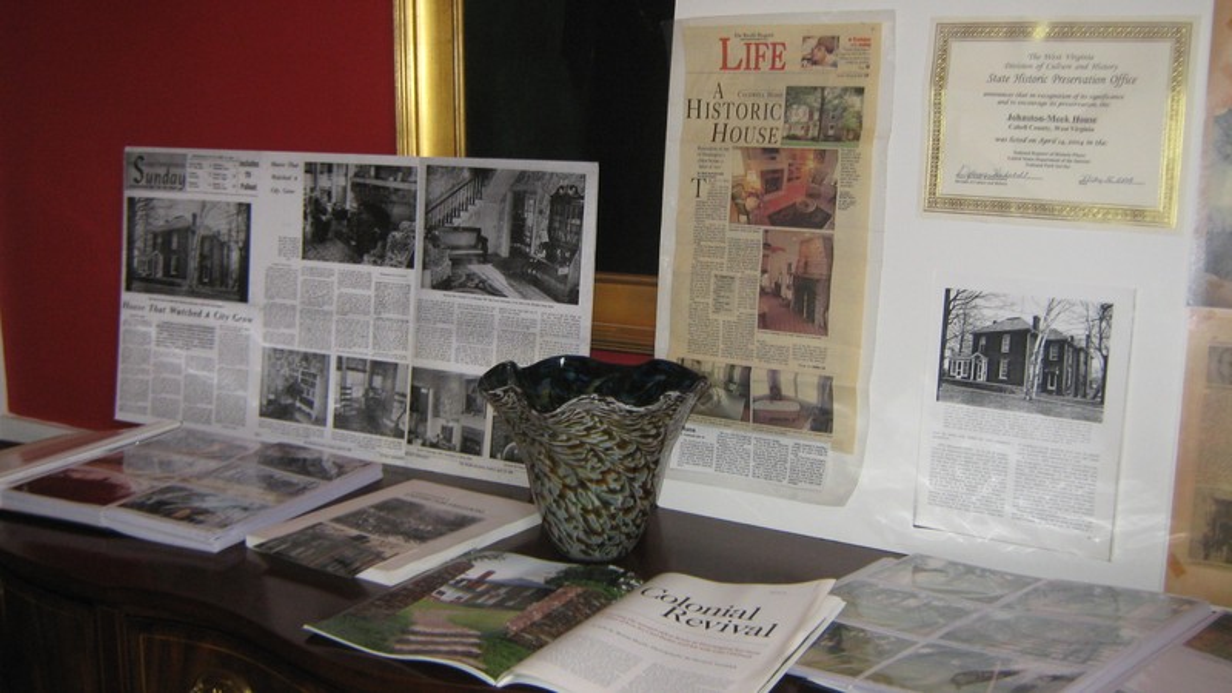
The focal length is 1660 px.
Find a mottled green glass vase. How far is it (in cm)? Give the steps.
Pixel: (593, 442)
Edge pixels: (581, 356), (609, 559)
Apparent size = sqrt((609 - 581)^2 + (559 - 356)^2) = 205 px
Actual size: about 21.4 cm
Depth = focal length * actual size / apparent size = 1660 * 21.4 / 205 = 173.3 cm
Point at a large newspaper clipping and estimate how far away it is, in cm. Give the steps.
Pixel: (772, 248)
Edge pixels: (772, 493), (781, 17)
Apparent size = sqrt((781 - 772)^2 + (493 - 17)^2) = 476 px
Actual size: about 52.5 cm
Depth = focal length * actual size / apparent size = 1660 * 52.5 / 476 = 183.1 cm
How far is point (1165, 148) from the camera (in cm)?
164.5
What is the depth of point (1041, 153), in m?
1.692
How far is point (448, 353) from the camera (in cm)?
204.4
